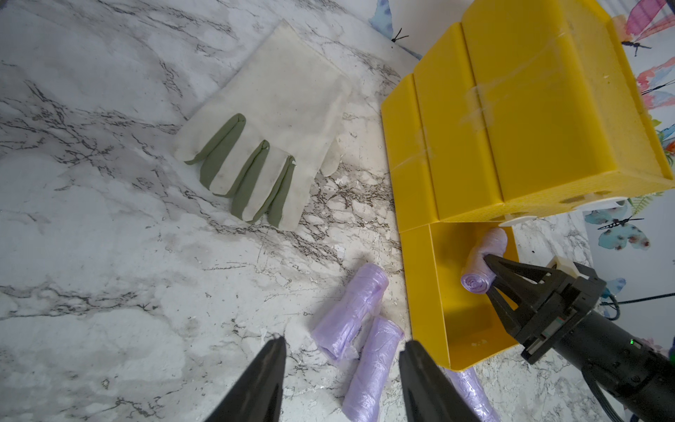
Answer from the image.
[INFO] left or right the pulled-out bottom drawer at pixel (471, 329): right
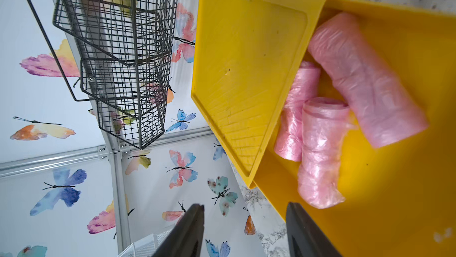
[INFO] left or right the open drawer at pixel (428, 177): right
